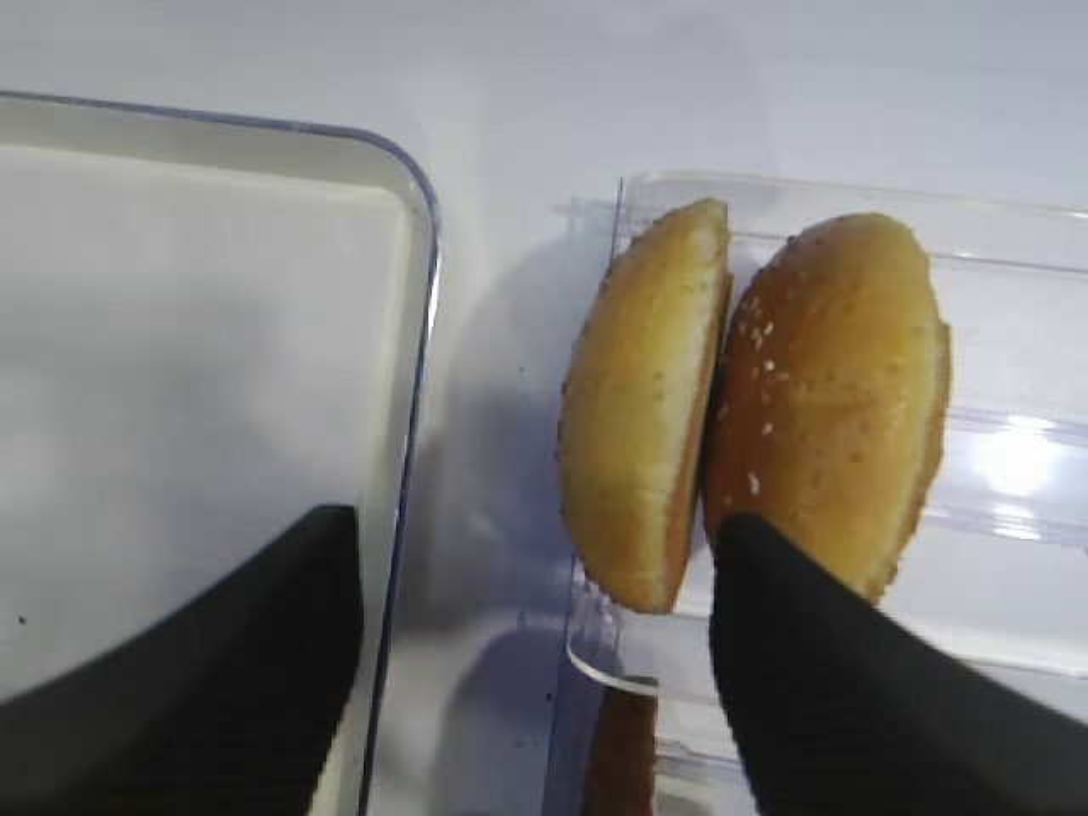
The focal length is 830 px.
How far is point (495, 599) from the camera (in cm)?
25.7
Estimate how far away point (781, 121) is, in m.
0.248
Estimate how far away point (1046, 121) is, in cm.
23.9
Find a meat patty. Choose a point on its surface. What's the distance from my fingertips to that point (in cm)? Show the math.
Where the fingertips would meet: pixel (545, 552), depth ≈ 12.2 cm
Meat patty: pixel (624, 750), depth ≈ 18.2 cm
Ahead = object depth − fingertip depth = 18.2 − 12.2 = 6.0 cm
Right of the fingertips ≈ 1.7 cm
Down from the fingertips ≈ 5.5 cm
Distance = √(ahead² + right² + down²) = √(6.0² + 1.7² + 5.5²) = 8.3 cm
